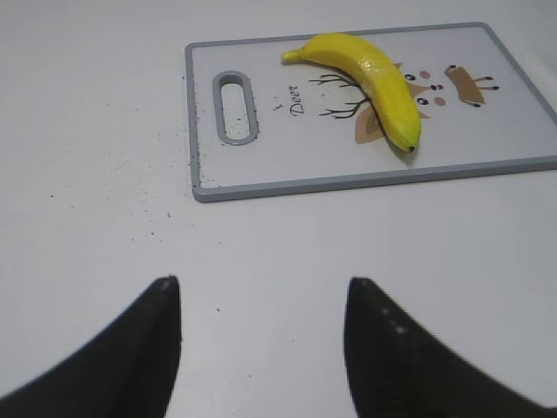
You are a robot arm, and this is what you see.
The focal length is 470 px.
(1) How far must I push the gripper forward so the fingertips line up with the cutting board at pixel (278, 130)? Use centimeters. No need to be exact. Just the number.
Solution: 34
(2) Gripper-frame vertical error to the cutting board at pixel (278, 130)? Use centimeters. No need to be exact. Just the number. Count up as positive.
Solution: -3
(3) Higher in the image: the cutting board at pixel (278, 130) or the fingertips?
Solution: the cutting board at pixel (278, 130)
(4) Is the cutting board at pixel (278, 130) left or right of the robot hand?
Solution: right
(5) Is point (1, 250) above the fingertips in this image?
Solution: yes
